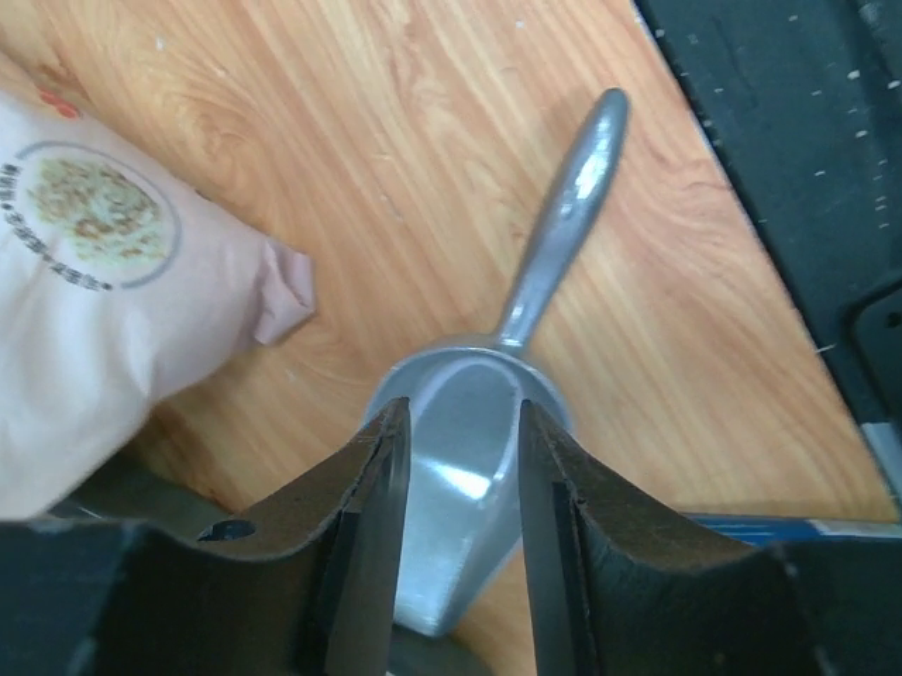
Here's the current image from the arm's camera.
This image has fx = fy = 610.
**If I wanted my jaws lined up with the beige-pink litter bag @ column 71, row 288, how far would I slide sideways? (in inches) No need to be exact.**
Left: 5 in.

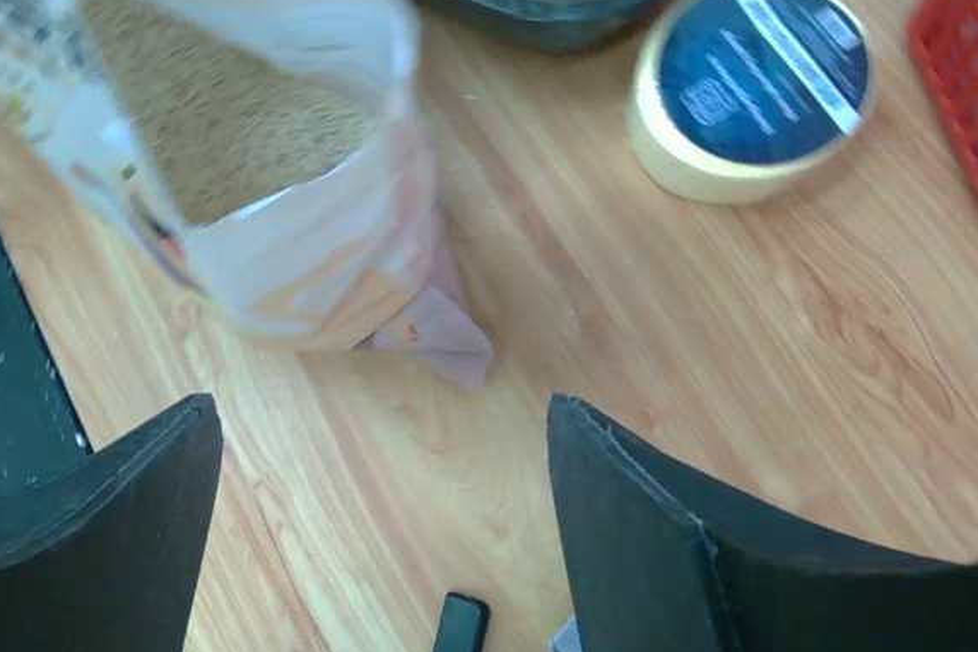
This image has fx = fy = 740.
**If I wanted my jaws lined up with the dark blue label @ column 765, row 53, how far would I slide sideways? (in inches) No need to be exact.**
Right: 7 in.

